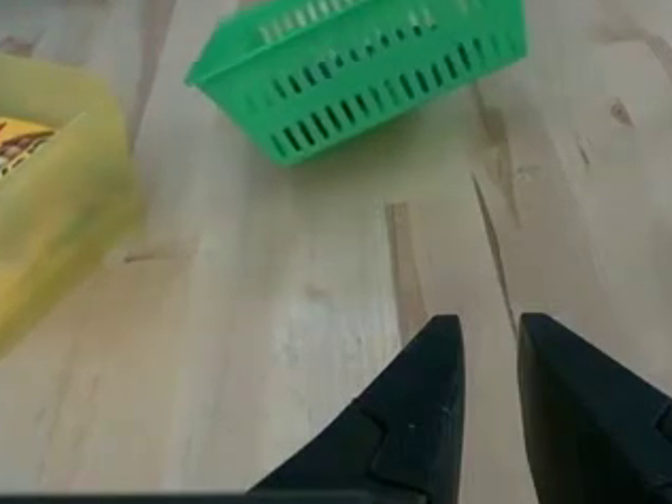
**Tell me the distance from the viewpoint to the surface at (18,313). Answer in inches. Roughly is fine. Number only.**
12

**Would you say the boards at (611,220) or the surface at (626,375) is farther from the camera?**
boards at (611,220)

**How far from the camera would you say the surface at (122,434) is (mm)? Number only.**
267

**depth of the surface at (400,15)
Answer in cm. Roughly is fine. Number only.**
29

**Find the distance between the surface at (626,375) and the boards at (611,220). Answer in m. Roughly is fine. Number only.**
0.23

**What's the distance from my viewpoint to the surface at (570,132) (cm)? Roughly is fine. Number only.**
34

